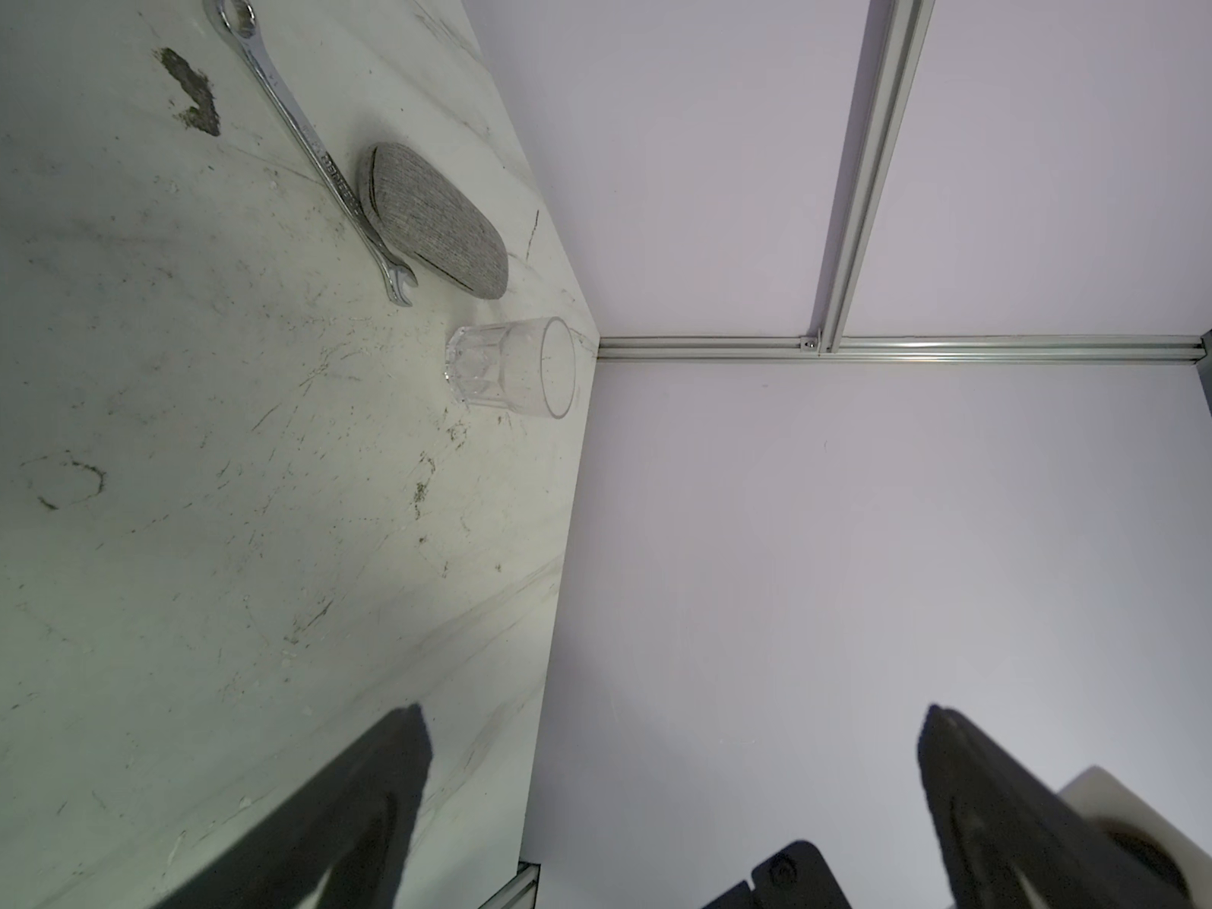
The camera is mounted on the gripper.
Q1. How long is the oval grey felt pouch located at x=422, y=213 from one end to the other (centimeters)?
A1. I'd guess 14.2 centimeters.

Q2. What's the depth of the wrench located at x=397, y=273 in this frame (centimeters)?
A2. It's roughly 36.8 centimeters from the lens.

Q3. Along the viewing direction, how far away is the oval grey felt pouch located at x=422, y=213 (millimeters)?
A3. 347 millimeters from the camera.

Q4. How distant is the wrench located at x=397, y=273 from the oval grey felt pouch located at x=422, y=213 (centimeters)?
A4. ~4.7 centimeters

